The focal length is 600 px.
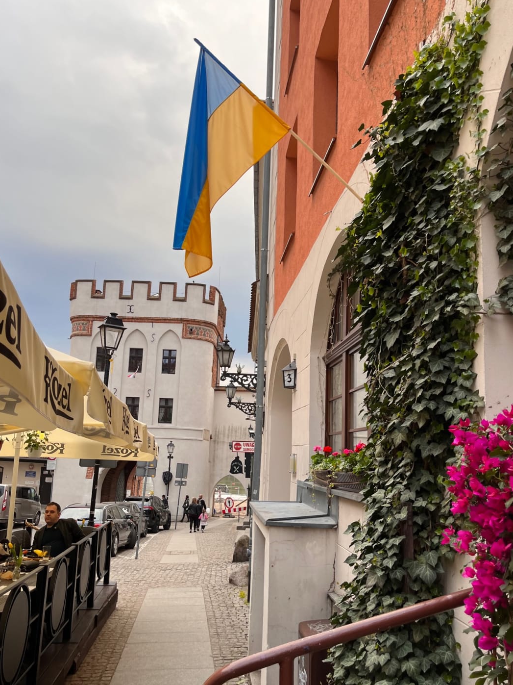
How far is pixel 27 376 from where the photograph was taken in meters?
3.17

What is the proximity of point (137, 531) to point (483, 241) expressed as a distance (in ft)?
48.6

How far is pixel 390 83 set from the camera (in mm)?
4626

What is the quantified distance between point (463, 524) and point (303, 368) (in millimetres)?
5555

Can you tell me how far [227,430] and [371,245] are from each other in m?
35.1

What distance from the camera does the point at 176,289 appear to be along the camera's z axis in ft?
123

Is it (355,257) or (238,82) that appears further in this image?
(238,82)

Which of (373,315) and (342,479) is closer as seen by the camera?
(373,315)

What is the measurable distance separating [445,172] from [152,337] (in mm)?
34710

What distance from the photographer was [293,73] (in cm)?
1054

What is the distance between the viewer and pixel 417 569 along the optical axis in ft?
10.1

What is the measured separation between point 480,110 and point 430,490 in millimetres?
1909

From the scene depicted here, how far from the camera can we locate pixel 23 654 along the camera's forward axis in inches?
188

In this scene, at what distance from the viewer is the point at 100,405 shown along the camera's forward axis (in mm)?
5840

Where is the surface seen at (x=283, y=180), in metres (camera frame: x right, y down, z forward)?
(0.52, -3.13, 11.71)

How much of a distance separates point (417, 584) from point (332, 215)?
423 cm

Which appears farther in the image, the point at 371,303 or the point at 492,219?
the point at 371,303

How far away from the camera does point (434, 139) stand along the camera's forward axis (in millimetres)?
3342

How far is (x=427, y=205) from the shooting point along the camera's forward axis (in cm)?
332

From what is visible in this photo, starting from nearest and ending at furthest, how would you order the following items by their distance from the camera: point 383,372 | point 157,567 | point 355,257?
1. point 383,372
2. point 355,257
3. point 157,567

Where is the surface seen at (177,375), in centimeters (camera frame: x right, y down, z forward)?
(-487, 202, 3671)

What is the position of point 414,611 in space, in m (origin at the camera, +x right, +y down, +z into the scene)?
(0.61, 1.03, 2.30)

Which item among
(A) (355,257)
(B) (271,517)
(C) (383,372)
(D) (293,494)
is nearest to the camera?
(C) (383,372)
